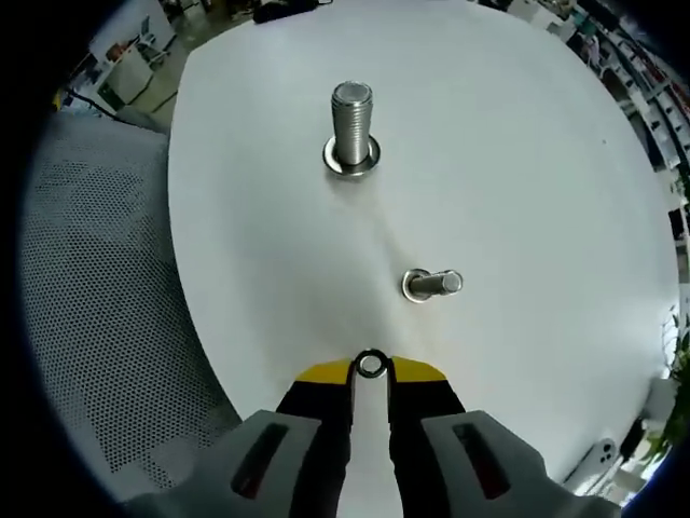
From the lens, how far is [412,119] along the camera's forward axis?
6.24 inches

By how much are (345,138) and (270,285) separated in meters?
0.100

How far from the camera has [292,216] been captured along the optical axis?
145 millimetres

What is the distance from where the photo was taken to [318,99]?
0.160m

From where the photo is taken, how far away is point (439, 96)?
16.4 centimetres

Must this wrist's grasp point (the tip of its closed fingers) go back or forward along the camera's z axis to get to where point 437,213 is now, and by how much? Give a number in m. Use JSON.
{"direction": "forward", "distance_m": 0.019}

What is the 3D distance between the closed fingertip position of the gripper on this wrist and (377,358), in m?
0.009

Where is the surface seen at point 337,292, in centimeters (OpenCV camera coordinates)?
(-1.4, 2.1, 13.9)

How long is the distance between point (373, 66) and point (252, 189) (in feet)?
0.565

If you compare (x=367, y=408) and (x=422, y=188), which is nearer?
(x=367, y=408)

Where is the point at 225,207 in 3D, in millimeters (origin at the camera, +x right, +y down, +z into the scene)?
(-101, -38, 145)

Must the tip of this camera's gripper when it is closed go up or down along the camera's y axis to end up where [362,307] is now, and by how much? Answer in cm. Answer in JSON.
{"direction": "up", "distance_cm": 2.6}

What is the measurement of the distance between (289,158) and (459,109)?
6.21 inches

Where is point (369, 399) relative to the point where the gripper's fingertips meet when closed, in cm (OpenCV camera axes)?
(-0.6, 3.7, 0.2)

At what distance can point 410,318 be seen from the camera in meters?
0.137

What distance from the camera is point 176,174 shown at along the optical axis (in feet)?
0.493

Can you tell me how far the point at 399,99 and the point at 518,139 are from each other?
122mm

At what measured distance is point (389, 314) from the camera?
138mm

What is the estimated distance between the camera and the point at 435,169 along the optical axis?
15.2cm

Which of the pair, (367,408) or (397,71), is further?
(397,71)

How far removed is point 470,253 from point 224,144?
8.51 inches

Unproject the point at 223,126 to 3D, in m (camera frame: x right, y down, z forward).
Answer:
(-0.127, -0.123, 0.157)

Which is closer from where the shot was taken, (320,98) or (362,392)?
(362,392)

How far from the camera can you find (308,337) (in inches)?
5.30

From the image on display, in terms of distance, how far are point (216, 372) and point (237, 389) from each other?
21 millimetres
